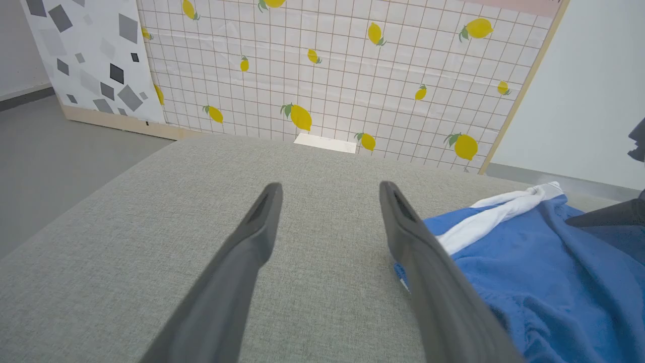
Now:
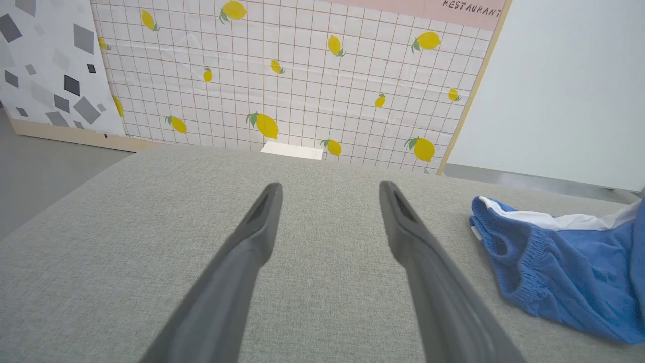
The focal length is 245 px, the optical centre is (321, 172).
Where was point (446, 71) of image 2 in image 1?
[496, 62]
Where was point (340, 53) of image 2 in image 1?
[381, 42]
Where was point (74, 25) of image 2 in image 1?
[120, 15]
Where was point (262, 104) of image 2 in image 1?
[297, 95]
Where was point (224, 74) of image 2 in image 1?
[261, 64]
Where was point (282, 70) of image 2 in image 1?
[319, 60]
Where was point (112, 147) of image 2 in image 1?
[153, 135]
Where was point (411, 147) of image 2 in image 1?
[451, 143]
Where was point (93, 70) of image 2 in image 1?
[137, 59]
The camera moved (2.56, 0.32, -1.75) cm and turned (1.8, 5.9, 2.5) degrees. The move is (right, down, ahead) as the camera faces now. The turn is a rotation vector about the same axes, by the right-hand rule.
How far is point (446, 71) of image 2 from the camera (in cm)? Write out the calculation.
Same point in image 1: (496, 62)
Lens distortion: small
Without the rotation = (496, 62) rotated by (-1.8, -5.9, -2.5) degrees = (454, 71)
Disparity in x = 454 − 446 = 8 px, too small to triangulate
Estimated depth ≈ 76.8 cm
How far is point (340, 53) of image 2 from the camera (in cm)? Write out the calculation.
Same point in image 1: (381, 42)
Lens distortion: small
Without the rotation = (381, 42) rotated by (-1.8, -5.9, -2.5) degrees = (349, 52)
Disparity in x = 349 − 340 = 9 px, too small to triangulate
Estimated depth ≈ 76.3 cm
